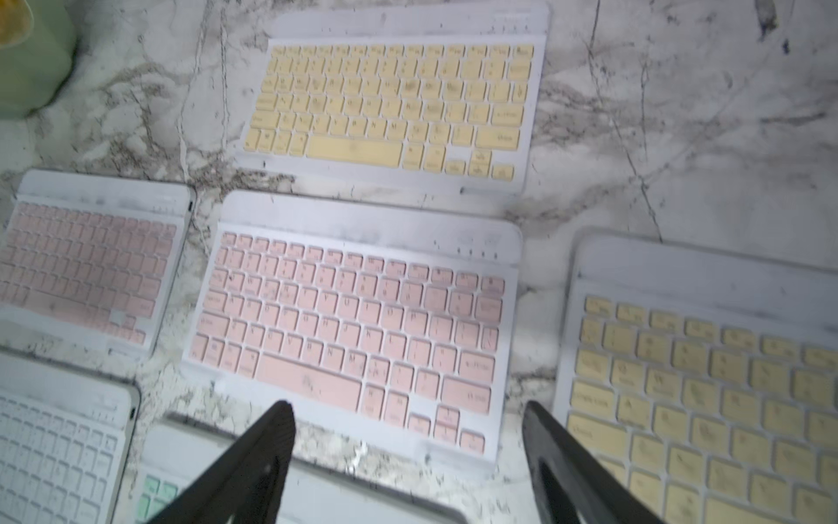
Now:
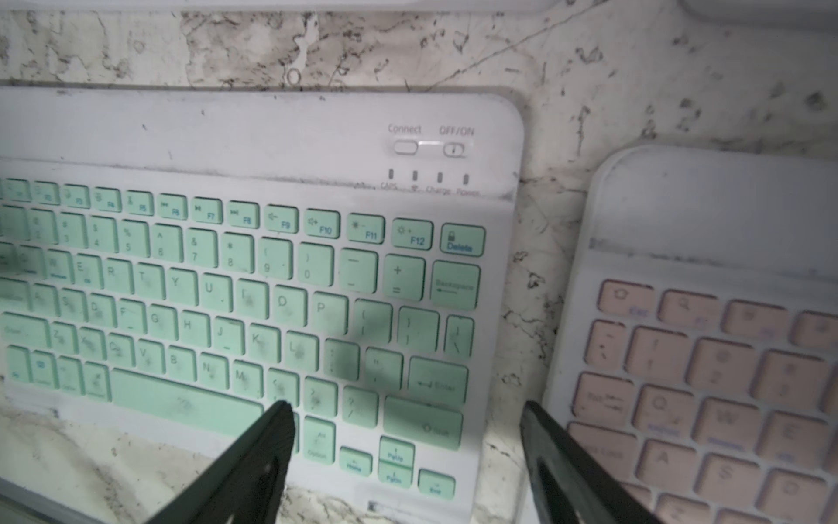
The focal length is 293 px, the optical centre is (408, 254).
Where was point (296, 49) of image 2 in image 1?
[352, 452]
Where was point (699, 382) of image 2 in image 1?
moved
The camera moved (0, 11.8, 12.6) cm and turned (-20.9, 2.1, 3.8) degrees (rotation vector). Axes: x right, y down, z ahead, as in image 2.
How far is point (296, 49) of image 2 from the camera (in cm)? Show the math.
Match in image 1: (352, 452)
Lens distortion: small, but non-square pixels can throw off triangulation
Estimated depth ≈ 10.5 cm
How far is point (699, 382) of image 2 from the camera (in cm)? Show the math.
Match in image 1: it moved, so can't triangulate
Estimated depth ≈ 9.4 cm
